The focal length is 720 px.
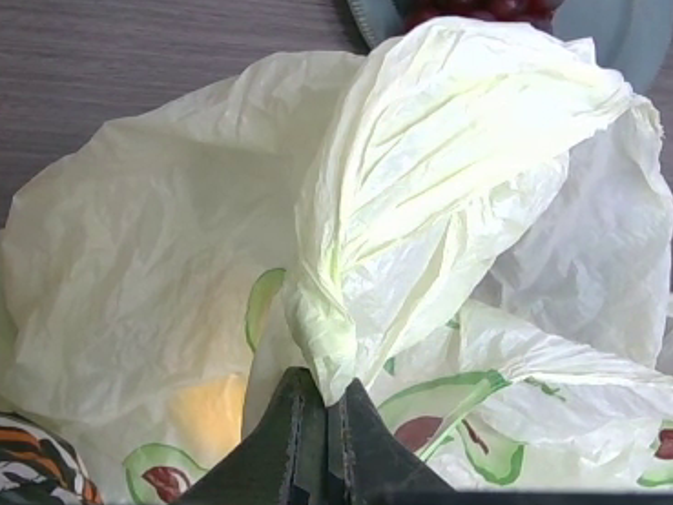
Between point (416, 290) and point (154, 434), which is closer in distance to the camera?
point (416, 290)

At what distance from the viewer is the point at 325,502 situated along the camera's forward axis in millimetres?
83

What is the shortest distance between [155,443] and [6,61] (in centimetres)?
20.8

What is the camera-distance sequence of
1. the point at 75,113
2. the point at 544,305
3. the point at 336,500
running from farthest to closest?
the point at 75,113 → the point at 544,305 → the point at 336,500

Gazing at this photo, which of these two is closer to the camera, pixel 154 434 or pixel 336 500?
pixel 336 500

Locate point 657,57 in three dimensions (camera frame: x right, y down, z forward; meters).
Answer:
(0.196, -0.119, 0.443)

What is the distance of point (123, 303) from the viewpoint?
23.6 centimetres

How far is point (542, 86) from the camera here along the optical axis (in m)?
0.164

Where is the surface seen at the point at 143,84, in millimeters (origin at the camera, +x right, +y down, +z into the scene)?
(-97, -84, 366)

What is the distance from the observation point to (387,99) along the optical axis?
144mm

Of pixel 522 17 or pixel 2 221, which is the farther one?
pixel 522 17

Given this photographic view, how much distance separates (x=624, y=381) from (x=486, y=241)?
131mm

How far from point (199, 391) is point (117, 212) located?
0.065m

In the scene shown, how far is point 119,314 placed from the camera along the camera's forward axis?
0.237 m

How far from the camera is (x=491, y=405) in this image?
10.07 inches

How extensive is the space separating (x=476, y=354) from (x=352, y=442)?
0.140 metres

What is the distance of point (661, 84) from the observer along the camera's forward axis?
46.5 cm

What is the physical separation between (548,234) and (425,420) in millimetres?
125

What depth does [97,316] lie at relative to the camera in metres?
0.239

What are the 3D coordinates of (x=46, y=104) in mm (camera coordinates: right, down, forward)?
(-140, -71, 351)

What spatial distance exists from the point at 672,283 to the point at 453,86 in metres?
0.348

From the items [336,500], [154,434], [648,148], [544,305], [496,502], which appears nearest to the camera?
[496,502]

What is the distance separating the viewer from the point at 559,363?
0.246 m
